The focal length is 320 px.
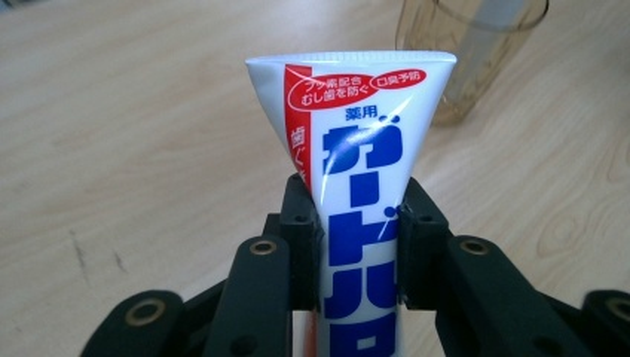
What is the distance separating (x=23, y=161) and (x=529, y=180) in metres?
0.395

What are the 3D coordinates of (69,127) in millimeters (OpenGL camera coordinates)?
(-201, 42, -261)

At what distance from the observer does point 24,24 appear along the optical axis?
31.1 centimetres

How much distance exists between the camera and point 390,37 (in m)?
0.322

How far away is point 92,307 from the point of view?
0.202 metres

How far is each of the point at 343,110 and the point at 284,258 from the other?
3.9 centimetres

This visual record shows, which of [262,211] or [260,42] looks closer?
[262,211]

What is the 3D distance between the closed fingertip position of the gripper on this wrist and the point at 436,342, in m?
0.148

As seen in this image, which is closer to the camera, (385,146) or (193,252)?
(385,146)

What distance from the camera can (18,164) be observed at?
244 mm

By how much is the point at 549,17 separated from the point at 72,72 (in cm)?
48.1

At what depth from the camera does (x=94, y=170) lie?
0.244 meters

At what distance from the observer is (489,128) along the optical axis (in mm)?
276

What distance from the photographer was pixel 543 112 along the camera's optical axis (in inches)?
11.27

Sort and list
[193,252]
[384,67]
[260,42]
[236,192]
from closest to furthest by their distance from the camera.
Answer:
[384,67] → [193,252] → [236,192] → [260,42]

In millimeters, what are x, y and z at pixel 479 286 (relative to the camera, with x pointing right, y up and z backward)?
(30, -20, -59)

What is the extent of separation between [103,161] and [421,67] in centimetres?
25.4

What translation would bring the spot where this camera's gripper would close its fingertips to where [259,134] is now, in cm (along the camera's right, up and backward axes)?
(-5.6, 3.8, -15.3)

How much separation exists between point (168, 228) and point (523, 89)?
327mm

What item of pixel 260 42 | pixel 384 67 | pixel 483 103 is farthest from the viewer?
pixel 260 42

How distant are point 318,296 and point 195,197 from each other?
178mm

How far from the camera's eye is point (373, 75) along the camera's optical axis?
0.263 ft

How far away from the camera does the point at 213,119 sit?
0.269m

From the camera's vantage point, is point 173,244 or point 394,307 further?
point 173,244

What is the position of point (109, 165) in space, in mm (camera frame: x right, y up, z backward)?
(-159, 10, -247)

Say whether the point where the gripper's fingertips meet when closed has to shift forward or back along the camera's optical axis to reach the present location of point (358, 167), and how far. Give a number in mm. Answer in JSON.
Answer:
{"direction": "back", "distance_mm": 29}

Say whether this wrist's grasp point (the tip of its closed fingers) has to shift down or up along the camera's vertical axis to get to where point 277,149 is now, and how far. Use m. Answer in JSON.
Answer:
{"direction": "up", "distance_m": 0.025}
